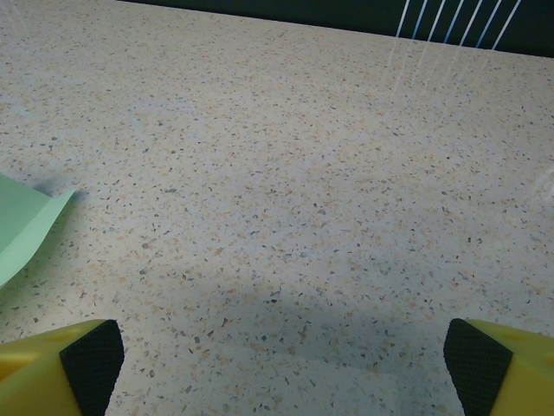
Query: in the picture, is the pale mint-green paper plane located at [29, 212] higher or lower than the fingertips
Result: Higher
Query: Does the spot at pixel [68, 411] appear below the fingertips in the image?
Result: Yes
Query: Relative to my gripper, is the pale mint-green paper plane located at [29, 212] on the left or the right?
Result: Left
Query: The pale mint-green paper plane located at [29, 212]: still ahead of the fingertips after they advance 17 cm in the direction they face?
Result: No
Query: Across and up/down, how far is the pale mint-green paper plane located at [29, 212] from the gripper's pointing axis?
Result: 15.6 cm left, 2.0 cm down
